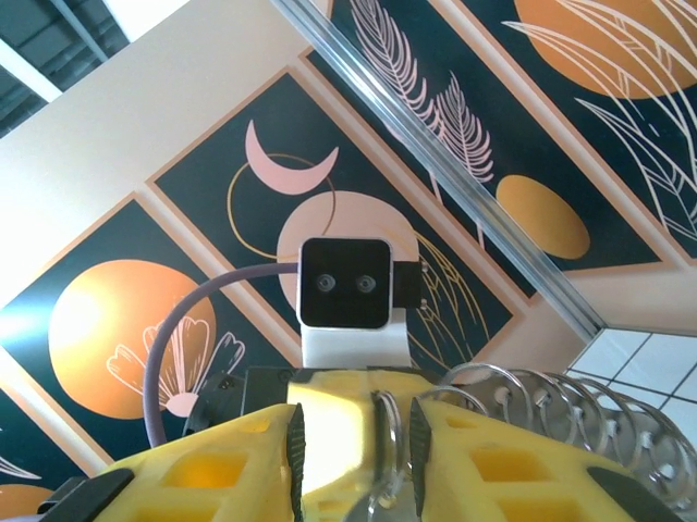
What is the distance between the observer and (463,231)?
31.30 inches

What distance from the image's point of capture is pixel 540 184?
2.105 ft

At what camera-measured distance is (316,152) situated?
30.28 inches

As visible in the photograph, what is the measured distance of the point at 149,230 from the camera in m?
0.718

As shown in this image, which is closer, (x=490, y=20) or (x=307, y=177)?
(x=490, y=20)

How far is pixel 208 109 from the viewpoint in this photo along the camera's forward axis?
29.36 inches

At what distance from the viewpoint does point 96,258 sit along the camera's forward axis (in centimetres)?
70.1

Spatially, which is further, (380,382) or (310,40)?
(310,40)

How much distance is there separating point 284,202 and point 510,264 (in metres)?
0.430

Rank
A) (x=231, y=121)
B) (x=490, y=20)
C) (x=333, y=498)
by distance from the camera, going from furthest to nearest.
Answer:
(x=231, y=121)
(x=490, y=20)
(x=333, y=498)

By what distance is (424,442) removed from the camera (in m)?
0.078

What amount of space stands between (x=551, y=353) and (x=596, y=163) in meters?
0.401

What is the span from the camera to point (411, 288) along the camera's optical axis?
0.200 m

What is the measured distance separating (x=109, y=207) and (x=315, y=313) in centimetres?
64.9

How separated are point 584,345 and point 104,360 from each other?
85.0 centimetres

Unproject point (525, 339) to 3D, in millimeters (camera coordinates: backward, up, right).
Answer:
(-793, -138, 328)

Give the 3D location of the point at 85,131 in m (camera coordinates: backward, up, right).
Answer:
(-0.711, 0.225, -0.438)
